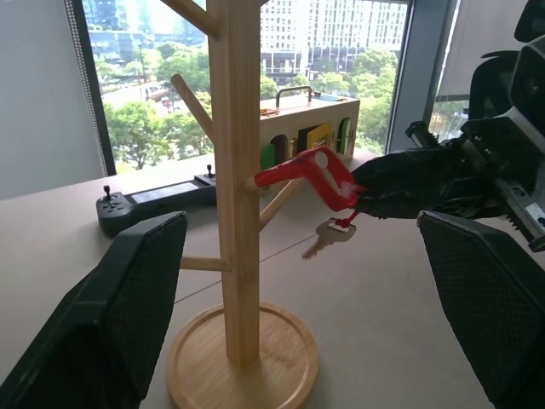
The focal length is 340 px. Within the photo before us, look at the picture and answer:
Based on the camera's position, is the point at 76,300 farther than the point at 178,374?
No

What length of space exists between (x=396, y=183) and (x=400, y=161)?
0.013 meters

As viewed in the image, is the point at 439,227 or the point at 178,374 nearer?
the point at 439,227

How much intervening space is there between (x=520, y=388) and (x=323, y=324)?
0.884 ft

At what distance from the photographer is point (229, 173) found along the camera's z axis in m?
0.207

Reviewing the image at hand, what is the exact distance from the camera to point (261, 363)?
0.869 ft

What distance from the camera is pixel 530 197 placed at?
0.184 meters

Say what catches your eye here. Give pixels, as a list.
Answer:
- silver key (327,239)

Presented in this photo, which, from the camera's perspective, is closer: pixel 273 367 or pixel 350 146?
pixel 273 367

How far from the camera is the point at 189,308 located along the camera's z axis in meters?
0.329

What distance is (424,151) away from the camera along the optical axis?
0.202m

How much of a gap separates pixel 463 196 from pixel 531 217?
3.5 centimetres

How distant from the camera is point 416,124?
9.62 inches

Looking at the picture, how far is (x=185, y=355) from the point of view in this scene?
27.6 cm

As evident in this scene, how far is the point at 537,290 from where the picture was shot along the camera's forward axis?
0.200 feet

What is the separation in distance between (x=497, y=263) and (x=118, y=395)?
0.080 m

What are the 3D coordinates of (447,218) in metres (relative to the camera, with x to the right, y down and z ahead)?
(0.047, 0.003, 0.090)

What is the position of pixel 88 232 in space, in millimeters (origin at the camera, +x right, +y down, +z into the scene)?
(-257, 37, 464)
